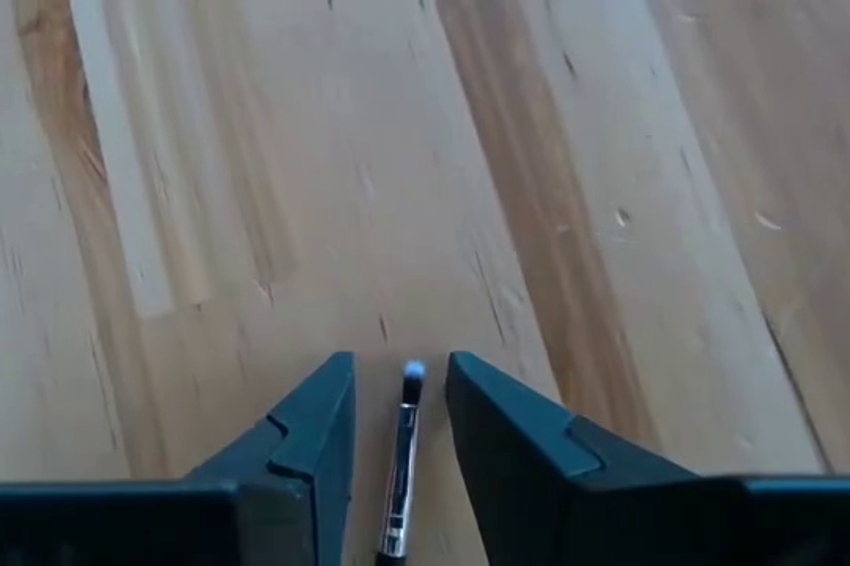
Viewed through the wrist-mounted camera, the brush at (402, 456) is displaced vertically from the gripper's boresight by 0.014 m down.
